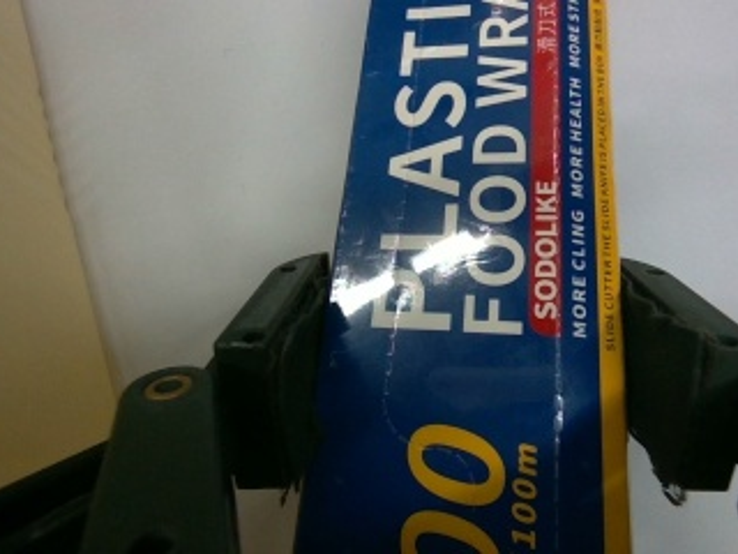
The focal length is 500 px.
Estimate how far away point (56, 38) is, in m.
0.182
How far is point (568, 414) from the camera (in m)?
0.081
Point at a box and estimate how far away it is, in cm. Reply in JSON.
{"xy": [471, 460], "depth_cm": 8.1}
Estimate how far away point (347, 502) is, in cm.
8.2
